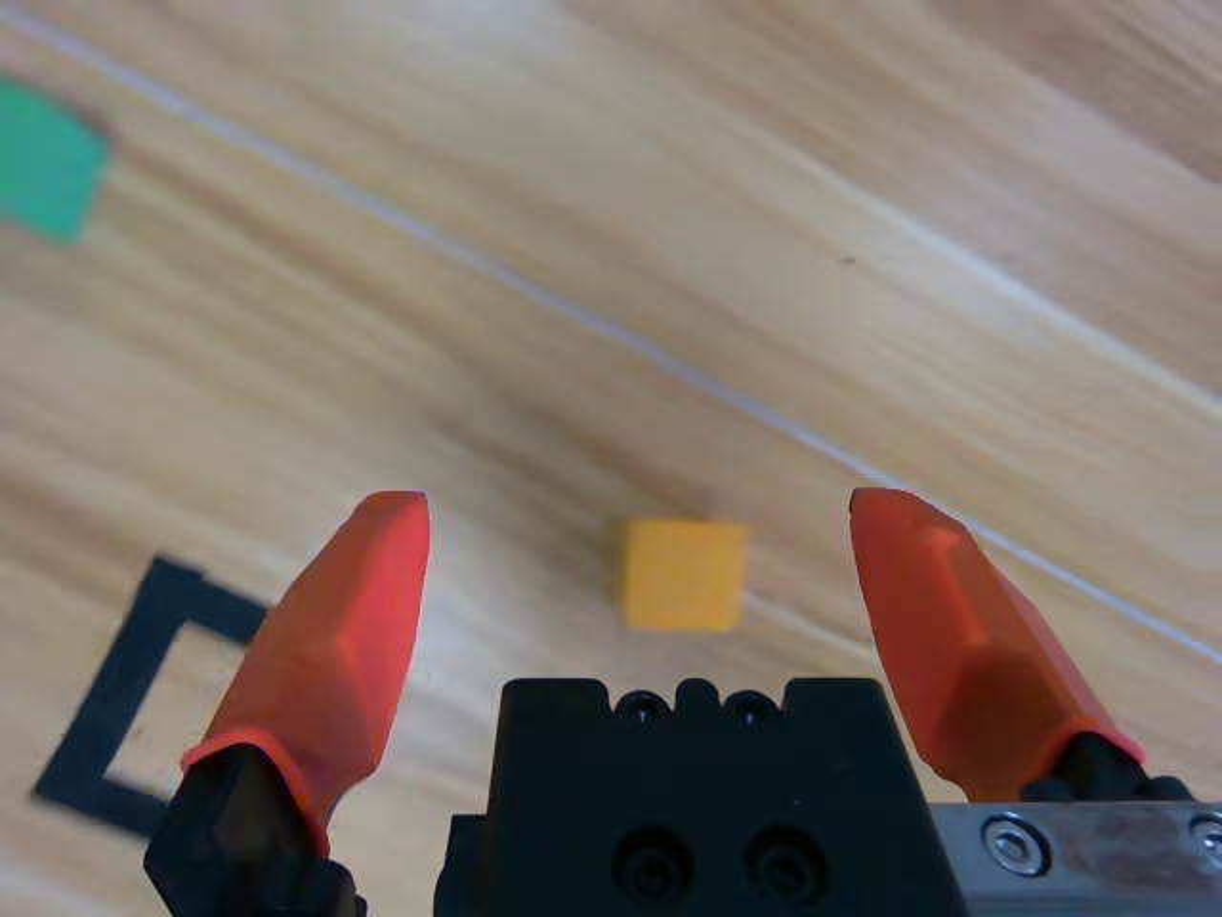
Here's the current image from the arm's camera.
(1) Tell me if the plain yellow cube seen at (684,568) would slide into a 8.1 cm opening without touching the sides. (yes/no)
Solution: Yes
